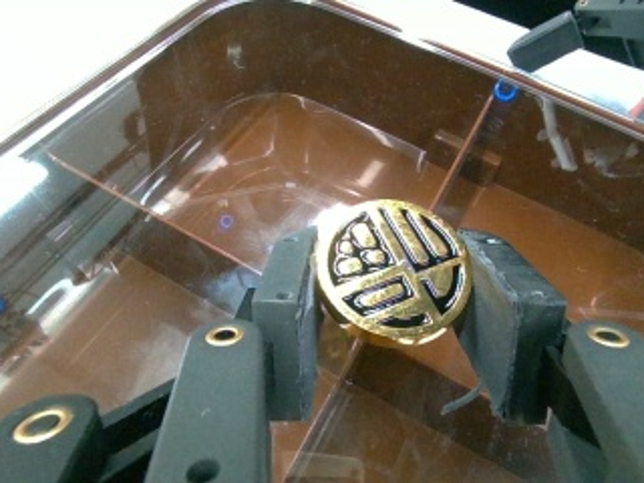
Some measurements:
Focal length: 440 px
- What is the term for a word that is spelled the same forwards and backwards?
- Such a word is called a palindrome.
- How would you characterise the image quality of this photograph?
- The image is somewhat soft and grainy, with bright reflections on the glossy plastic.
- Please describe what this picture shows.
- A dark two-fingered gripper holds a round gold-and-black object with a raised pattern above a transparent, brown-tinted container.
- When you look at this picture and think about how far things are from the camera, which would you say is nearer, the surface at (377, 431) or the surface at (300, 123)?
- The surface at (377, 431)
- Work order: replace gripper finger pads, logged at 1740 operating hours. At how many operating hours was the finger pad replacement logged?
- 1740 operating hours
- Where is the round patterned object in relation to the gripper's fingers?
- Between the two fingers
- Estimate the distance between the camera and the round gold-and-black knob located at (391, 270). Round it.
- 0.09 meters
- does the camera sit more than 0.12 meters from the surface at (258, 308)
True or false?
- False
